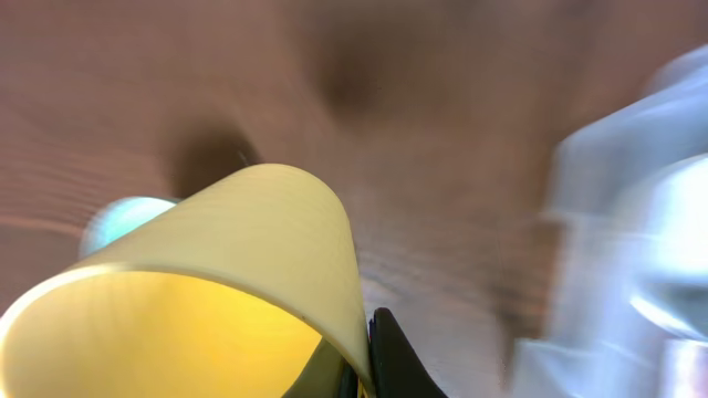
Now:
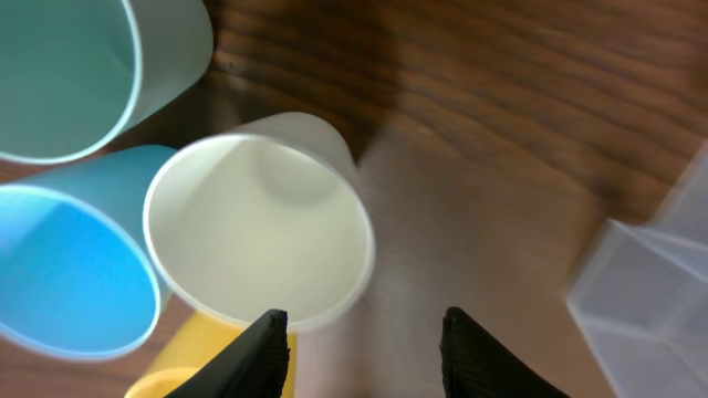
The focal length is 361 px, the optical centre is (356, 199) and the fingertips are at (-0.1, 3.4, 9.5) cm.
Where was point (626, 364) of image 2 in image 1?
out of view
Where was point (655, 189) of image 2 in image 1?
[539, 311]
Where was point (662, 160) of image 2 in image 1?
[534, 292]
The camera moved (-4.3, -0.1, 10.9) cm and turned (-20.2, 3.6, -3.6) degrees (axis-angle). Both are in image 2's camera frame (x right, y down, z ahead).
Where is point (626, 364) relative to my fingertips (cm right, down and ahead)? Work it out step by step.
In image 1: out of view, so can't triangulate
Depth by eye ≈ 24.4 cm
Right of the camera ≈ 18.5 cm
Down from the camera ≈ 11.3 cm
Offset = (right, down, depth) - fingertips = (18.5, 11.3, 24.4) - (-0.1, 3.4, 9.5) = (18.6, 7.9, 14.9) cm
Would the fingertips close on that exact spot? no
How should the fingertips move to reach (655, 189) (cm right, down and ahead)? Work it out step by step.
In image 1: (539, 311)
Lens distortion: small
With the camera's turn undone = (539, 311) rotated by (20.2, -3.6, 3.6) degrees = (500, 189)
Shift in x = 500 - 655 = -155 px
Pixels from centre = 500 - 356 = 144 px
Depth = (focal length × move right - pixels from centre × move ahead) / shift = (361 × (-4.3) - 144 × 10.9) / (-155) = (-1552.3 - 1569.6) / (-155) = -3121.9 / (-155) = 20.1 cm
Right of the camera ≈ 16.9 cm
Down from the camera ≈ -0.6 cm
Offset = (right, down, depth) - fingertips = (16.9, -0.6, 20.1) - (-0.1, 3.4, 9.5) = (17.0, -4.0, 10.6) cm
Would the fingertips close on that exact spot? no
